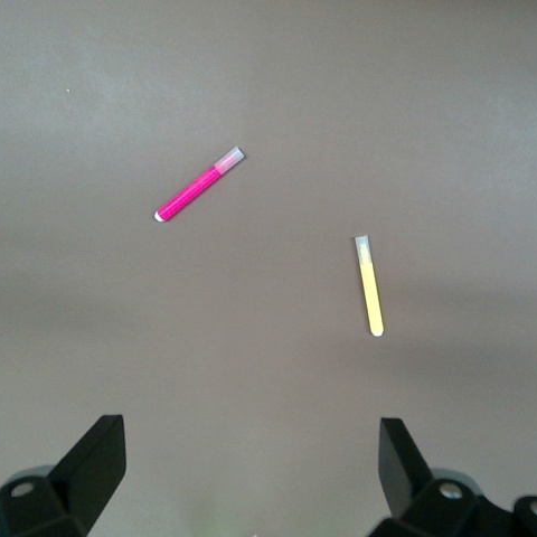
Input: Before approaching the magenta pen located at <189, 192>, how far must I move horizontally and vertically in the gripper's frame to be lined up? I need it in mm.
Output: Left 103 mm, then up 111 mm.
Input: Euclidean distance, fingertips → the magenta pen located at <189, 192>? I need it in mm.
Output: 410 mm.
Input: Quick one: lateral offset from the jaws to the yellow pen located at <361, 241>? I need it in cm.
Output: Right 11.0 cm.
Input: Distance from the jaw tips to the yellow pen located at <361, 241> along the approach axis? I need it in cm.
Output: 38.8 cm.
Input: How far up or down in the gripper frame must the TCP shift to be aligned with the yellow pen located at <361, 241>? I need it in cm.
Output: Up 5.2 cm.
